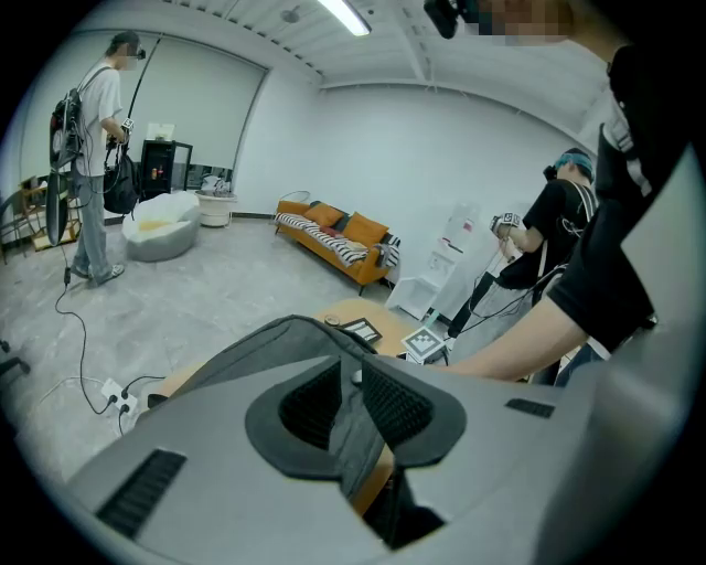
Prompt: Is it the point at (x=355, y=193) or the point at (x=405, y=168) that's closer to the camera?
Response: point at (x=405, y=168)

Prompt: Do you think the point at (x=327, y=142) or the point at (x=202, y=248) is closer to the camera?
Response: point at (x=202, y=248)

Prompt: For my depth test, please say which of the point at (x=239, y=247) and the point at (x=364, y=209) is the farther object.
Response: point at (x=364, y=209)

Prompt: does the point at (x=453, y=157) sit further than 1 metre away from the lens
Reply YES or NO.
Response: YES.

Prompt: Now find how far the point at (x=405, y=168) is from the point at (x=453, y=157). (Unit: meters) Roughly is fine. Digits only.
Response: 0.5

